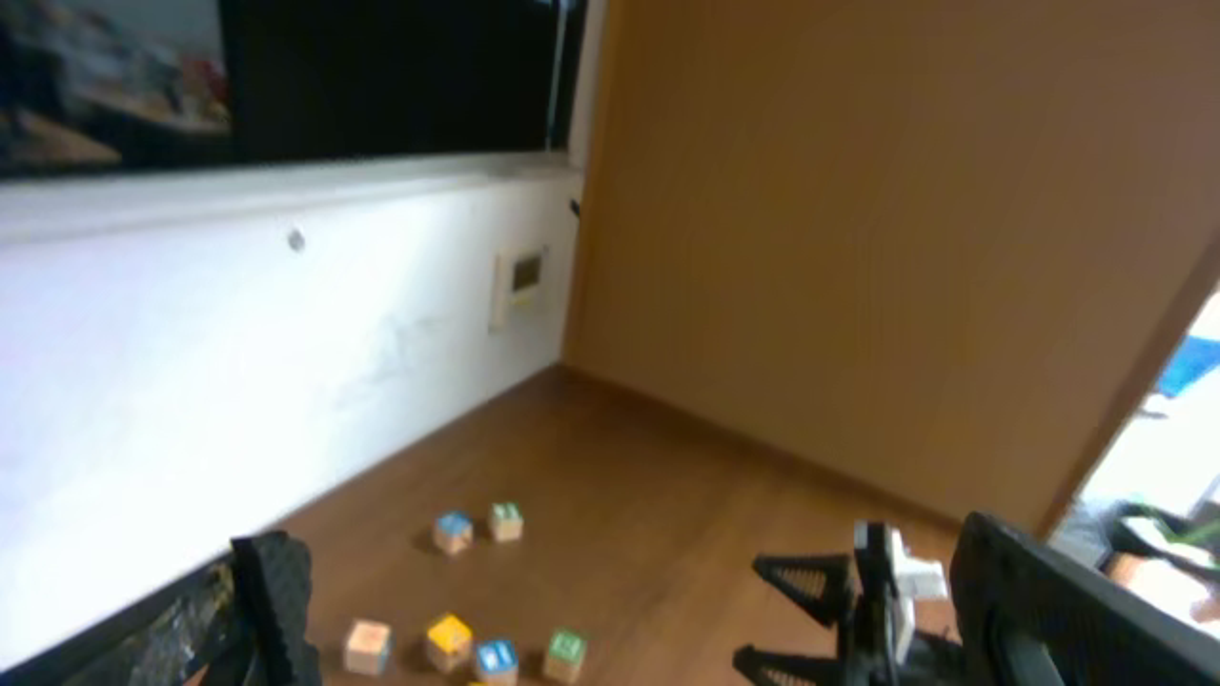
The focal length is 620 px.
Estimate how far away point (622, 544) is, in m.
0.78
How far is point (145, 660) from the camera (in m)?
0.06
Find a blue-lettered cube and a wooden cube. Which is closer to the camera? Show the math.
Blue-lettered cube: at (454, 530), depth: about 71.7 cm
Wooden cube: at (370, 637), depth: about 56.6 cm
Depths: 56.6 < 71.7
Closer to the camera: wooden cube
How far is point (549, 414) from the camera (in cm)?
103.6
